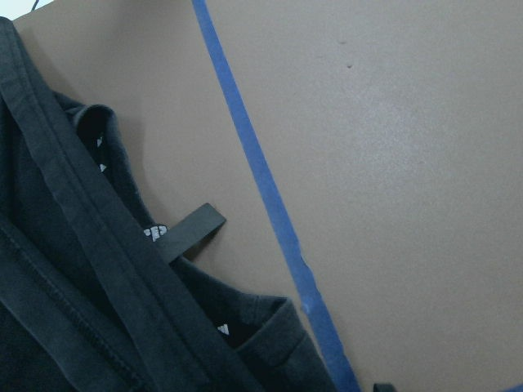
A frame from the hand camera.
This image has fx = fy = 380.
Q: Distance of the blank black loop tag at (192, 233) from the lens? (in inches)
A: The camera is 8.1 in from the blank black loop tag at (192, 233).
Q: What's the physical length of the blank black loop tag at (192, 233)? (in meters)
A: 0.037 m.
